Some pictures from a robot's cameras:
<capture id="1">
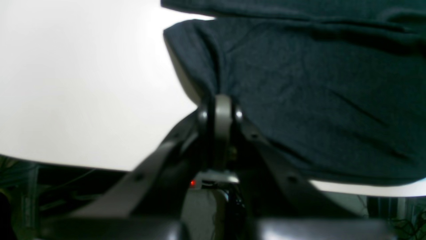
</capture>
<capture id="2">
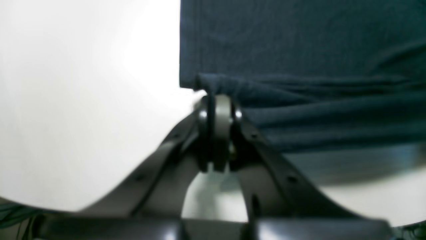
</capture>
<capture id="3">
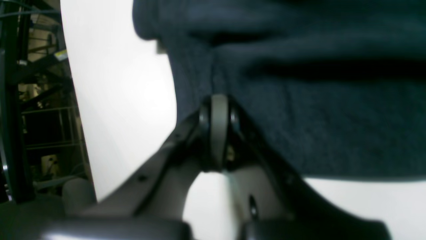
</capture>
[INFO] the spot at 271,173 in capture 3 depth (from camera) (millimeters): 65
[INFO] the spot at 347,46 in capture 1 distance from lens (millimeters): 173
